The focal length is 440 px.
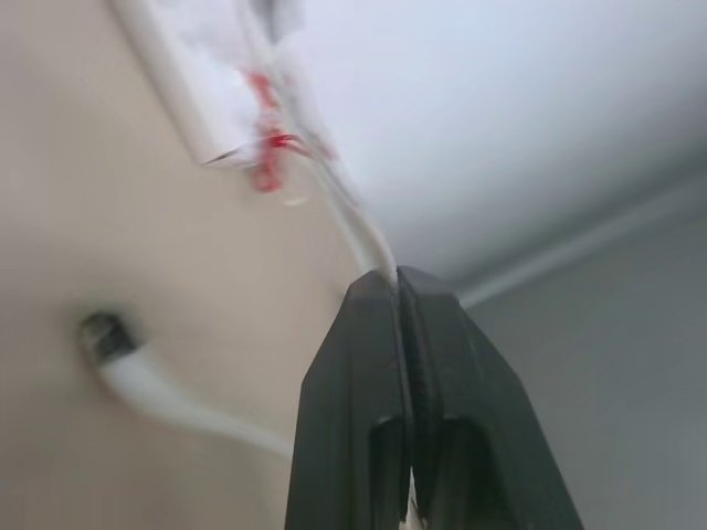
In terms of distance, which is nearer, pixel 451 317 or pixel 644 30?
pixel 451 317

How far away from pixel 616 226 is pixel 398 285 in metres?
1.135

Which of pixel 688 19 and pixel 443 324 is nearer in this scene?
pixel 443 324

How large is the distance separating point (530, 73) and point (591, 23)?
139 millimetres

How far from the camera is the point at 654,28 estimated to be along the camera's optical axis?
2.823 ft

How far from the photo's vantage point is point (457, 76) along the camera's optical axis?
863mm

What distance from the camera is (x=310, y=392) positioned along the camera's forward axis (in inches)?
2.48

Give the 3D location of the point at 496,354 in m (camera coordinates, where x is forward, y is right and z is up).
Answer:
(0.066, 0.022, -0.014)

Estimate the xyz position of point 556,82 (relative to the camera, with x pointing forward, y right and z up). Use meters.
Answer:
(0.896, 0.421, 0.382)

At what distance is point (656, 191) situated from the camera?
1058 mm

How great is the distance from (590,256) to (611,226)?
10.2cm

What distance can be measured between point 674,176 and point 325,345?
1304mm

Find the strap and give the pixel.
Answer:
(378,244)

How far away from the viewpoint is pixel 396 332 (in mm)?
71

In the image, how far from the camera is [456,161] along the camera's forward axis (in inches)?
39.82

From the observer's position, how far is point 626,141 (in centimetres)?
100.1

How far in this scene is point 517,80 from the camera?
0.885 meters
